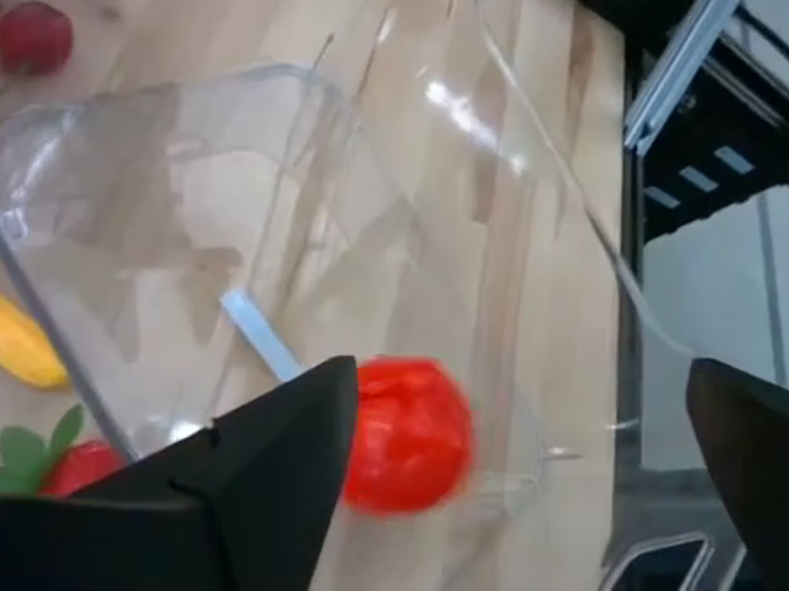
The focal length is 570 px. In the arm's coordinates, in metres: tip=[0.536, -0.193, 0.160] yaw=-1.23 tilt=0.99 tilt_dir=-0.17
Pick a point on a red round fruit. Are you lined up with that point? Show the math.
Red round fruit: at (405, 434)
Where the gripper would land if lowered vertically: (284, 468)
Error right in the image: about 0.020 m
Error up in the image: about 0.006 m
Image right, in the arm's axes = (cos(yaw), sin(yaw)) = (cos(-1.23), sin(-1.23)) = (0.334, -0.942)
Image up, in the arm's axes = (-sin(yaw), cos(yaw)) = (0.942, 0.334)
Move = error right * image right + error up * image up = 0.020 * (0.334, -0.942) + 0.006 * (0.942, 0.334) = (0.012, -0.017) m
Target = tip + move = (0.536, -0.193) + (0.012, -0.017) = (0.548, -0.210) m
Length of the move = sqrt(0.012^2 + (-0.017)^2) = 0.021 m
Lined up (within 0.02 m)? 0.021 >= 0.02, so no
